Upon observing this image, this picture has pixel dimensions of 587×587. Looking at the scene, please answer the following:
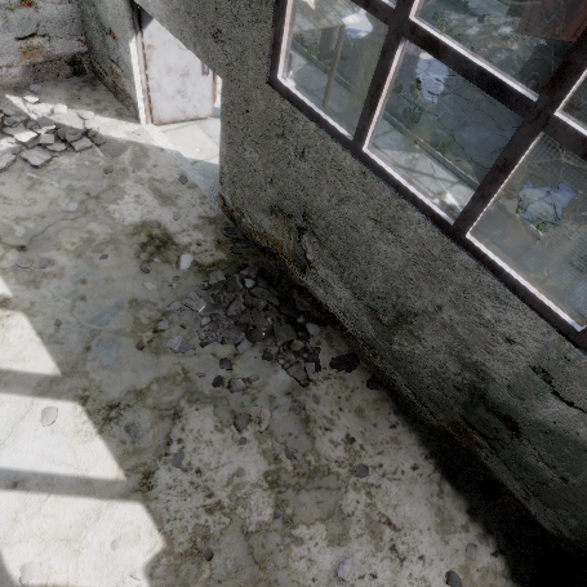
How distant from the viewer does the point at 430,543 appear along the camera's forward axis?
4564 millimetres

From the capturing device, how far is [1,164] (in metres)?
6.50

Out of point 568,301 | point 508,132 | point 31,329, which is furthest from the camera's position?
point 508,132

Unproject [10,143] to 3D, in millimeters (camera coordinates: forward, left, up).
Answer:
(6885, 4422, 2391)

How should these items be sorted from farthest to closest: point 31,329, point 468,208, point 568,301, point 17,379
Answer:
point 568,301
point 31,329
point 17,379
point 468,208

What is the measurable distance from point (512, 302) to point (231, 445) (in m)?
3.38

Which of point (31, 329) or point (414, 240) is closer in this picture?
point (414, 240)

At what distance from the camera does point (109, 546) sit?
4211 mm

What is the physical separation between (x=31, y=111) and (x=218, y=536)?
7.33 meters

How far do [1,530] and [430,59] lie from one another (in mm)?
13667

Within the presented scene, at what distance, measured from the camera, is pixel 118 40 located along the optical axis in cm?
675

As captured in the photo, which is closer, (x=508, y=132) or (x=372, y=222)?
(x=372, y=222)

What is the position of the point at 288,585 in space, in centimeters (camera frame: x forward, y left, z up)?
(421, 2, -284)

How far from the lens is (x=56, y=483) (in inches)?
175

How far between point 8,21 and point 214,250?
16.7 feet

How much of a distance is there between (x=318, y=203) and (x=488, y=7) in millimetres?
16884

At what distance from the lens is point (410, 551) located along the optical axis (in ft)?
14.8

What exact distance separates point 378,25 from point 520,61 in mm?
4538

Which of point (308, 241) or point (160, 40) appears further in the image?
point (160, 40)

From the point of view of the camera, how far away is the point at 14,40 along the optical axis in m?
7.16

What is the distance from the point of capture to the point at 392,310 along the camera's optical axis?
4635 mm

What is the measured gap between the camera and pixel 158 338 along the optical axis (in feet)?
17.8

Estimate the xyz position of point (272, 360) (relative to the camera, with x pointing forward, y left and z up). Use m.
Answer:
(5.50, 0.24, -0.86)
